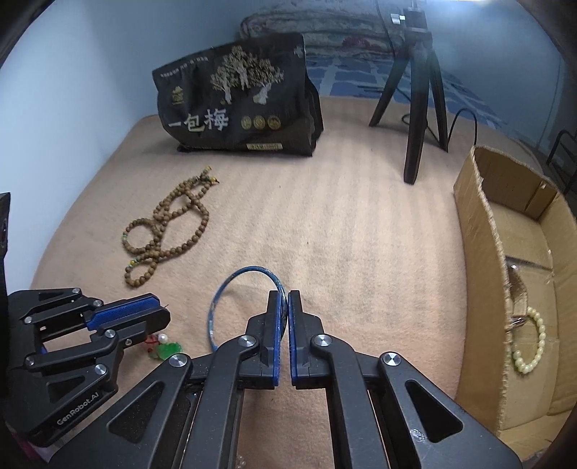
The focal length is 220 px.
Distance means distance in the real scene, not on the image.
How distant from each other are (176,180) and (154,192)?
0.037 meters

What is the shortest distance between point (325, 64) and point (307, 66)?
0.230 ft

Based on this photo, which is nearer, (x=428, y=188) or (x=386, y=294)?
(x=386, y=294)

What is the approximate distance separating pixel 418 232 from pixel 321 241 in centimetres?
9.0

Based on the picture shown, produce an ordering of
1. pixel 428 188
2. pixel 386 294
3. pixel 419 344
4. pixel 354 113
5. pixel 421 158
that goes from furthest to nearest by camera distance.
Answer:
pixel 354 113
pixel 421 158
pixel 428 188
pixel 386 294
pixel 419 344

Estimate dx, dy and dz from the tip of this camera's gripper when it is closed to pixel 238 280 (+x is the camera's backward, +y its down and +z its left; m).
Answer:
(-0.044, -0.004, 0.037)

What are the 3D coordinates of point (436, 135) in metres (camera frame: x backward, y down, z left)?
(-0.256, -0.162, -0.238)

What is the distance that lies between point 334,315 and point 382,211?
10.6cm

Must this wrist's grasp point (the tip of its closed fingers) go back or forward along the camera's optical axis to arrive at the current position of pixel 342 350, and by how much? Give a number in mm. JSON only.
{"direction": "back", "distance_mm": 57}

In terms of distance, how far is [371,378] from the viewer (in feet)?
0.206

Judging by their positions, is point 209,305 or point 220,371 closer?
point 220,371

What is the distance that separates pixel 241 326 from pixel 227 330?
1.1cm

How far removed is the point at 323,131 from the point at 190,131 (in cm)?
19.0

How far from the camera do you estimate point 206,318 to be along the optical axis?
15.7 centimetres

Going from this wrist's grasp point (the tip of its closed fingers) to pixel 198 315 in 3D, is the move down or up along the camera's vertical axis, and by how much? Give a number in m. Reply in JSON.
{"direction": "down", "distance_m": 0.023}

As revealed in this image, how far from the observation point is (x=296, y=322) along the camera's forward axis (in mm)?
92

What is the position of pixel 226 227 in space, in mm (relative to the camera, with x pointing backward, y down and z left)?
(-206, -12, 54)

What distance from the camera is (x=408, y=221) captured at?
0.181m

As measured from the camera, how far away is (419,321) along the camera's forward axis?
0.130 metres

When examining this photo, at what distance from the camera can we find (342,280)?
160mm

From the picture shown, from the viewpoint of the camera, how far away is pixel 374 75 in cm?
49.7

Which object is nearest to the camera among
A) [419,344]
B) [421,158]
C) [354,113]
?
[419,344]

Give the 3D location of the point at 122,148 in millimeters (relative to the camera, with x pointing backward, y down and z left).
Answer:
(-396, -220, 387)

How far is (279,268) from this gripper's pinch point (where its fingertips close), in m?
0.047

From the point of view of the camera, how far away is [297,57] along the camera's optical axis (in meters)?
0.167

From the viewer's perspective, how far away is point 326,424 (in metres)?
0.103

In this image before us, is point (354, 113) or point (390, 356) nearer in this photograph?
point (390, 356)
